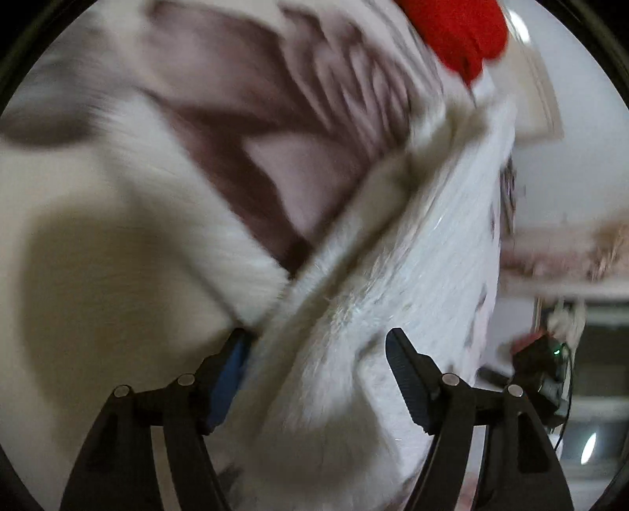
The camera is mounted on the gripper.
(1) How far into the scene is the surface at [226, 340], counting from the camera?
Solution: Close to 3.8 in.
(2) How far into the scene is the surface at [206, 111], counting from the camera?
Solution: Close to 3.3 in.
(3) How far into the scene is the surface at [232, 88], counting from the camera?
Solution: Close to 3.5 in.
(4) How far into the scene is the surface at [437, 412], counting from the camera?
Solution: Close to 2.6 in.
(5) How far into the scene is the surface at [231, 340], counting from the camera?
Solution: Close to 3.6 in.
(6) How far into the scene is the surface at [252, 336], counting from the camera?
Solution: Close to 4.1 in.
